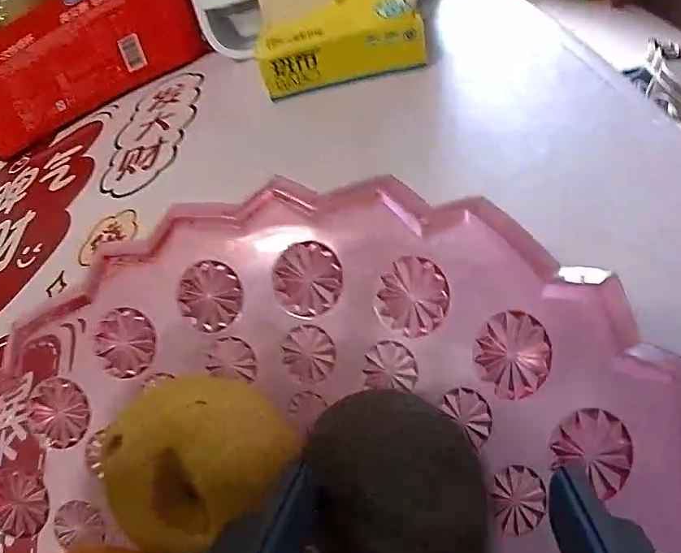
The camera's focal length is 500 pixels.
[INFO] the surface at [308, 237] or the pink tray @ [674, 386] in front: The pink tray @ [674, 386]
[INFO] farther from lens, the avocado @ [401, 507] or the surface at [550, 10]: The surface at [550, 10]
[INFO] nearer to lens (the surface at [600, 32] / the surface at [96, 439]): The surface at [96, 439]
[INFO] proximity winner the surface at [108, 414] vs the surface at [213, 38]: The surface at [108, 414]
